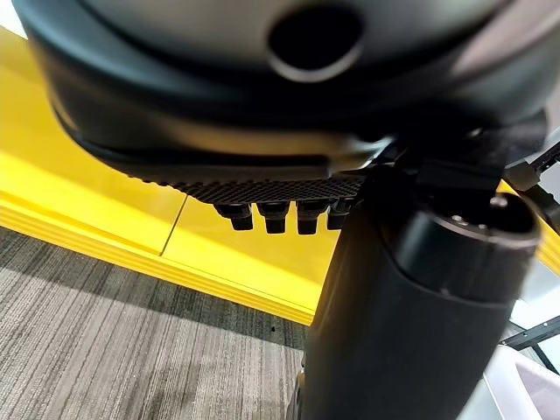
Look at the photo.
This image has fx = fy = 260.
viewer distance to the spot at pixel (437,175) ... 5.9 cm
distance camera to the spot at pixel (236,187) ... 8.4 cm
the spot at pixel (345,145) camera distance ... 6.0 cm
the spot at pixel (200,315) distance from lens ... 60.5 cm
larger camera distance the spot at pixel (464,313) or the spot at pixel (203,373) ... the spot at pixel (203,373)
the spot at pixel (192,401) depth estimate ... 49.6 cm
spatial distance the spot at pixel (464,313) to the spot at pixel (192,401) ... 58.6 cm
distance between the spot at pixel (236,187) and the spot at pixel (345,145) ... 3.9 cm
